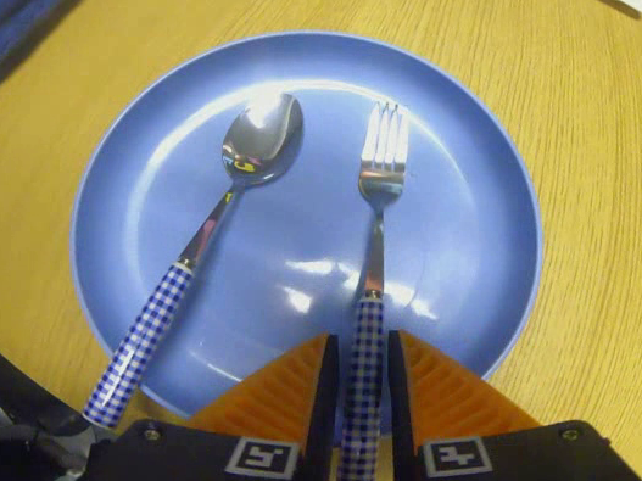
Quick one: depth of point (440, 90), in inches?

7in

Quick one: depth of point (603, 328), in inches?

7in

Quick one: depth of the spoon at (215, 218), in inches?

7in

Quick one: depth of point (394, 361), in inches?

5in

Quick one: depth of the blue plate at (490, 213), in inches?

7in

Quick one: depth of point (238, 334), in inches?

7in

